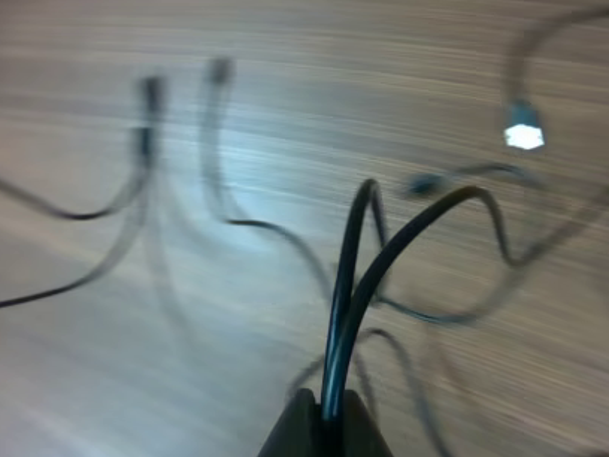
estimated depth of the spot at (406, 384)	32.3 cm.
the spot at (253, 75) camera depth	42.0 cm.
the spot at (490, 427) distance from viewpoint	29.9 cm.
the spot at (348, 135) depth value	37.5 cm.
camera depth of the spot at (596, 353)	28.4 cm.
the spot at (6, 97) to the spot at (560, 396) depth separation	25.2 cm.
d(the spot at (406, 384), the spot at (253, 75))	28.0 cm.
